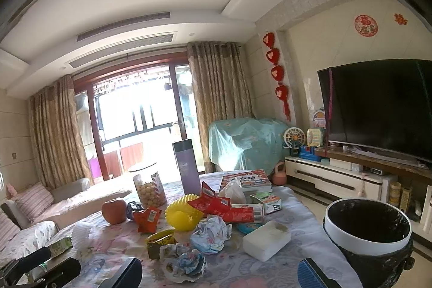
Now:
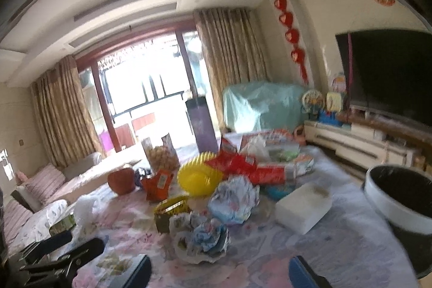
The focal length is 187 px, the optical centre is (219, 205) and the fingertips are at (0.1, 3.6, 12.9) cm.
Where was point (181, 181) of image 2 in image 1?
[168, 217]
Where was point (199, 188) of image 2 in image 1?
[183, 224]
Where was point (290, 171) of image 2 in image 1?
[258, 211]
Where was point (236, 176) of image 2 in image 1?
[212, 216]
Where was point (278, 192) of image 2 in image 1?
[247, 228]
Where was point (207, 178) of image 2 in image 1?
[189, 216]
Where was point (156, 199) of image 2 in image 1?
[146, 231]
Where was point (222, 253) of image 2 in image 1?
[200, 274]
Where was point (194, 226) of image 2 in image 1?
[179, 254]
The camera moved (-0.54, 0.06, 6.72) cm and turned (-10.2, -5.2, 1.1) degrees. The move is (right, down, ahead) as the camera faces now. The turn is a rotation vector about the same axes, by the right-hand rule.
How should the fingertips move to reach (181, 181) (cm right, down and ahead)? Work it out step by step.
Match in image 1: (168, 217)
Lens distortion: small
With the camera's turn undone = (168, 217) rotated by (10.2, 5.2, -1.1) degrees = (186, 184)
Disparity in x = 186 - 181 = 5 px, too small to triangulate
Depth by eye ≈ 32.1 cm
Right of the camera ≈ -6.7 cm
Down from the camera ≈ -4.2 cm
Offset = (right, down, depth) - fingertips = (-6.7, -4.2, 32.1) - (0.1, 3.6, 12.9) = (-6.8, -7.8, 19.2) cm
Is that point where the fingertips would close? no
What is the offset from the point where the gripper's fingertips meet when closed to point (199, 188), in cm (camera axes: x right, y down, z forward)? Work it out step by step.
Match in image 1: (183, 224)
Lens distortion: small
With the camera's turn undone = (183, 224) rotated by (10.2, 5.2, -1.1) degrees = (200, 191)
Disparity in y = 191 - 188 = 3 px, too small to triangulate
Depth by eye ≈ 31.6 cm
Right of the camera = (x - centre x) * depth / focal length = (199 - 219) * 31.6 / 187 = -3.4 cm
Down from the camera = (y - centre y) * depth / focal length = (188 - 205) * 31.6 / 187 = -2.9 cm
Offset = (right, down, depth) - fingertips = (-3.4, -2.9, 31.6) - (0.1, 3.6, 12.9) = (-3.5, -6.5, 18.7) cm
Is that point where the fingertips would close? no
